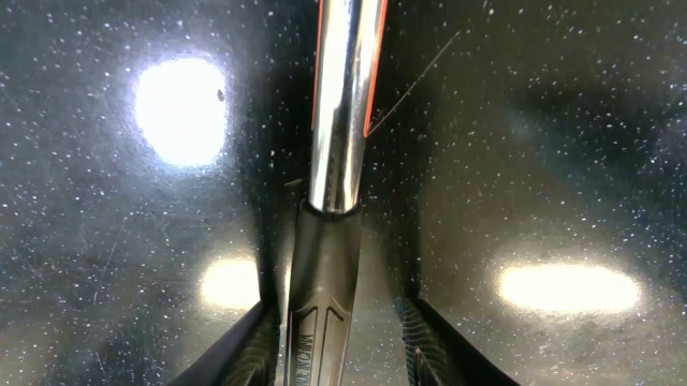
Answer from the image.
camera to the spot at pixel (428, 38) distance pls The camera is 6 cm from the spot at pixel (428, 38).
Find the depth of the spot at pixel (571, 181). Its depth is about 8 cm.
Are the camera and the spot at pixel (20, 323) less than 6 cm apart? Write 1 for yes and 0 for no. 0
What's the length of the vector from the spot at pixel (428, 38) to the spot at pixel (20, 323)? About 13 cm.
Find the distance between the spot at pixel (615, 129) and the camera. Looks like 7 cm.
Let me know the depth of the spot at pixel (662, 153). I'd estimate 8 cm.
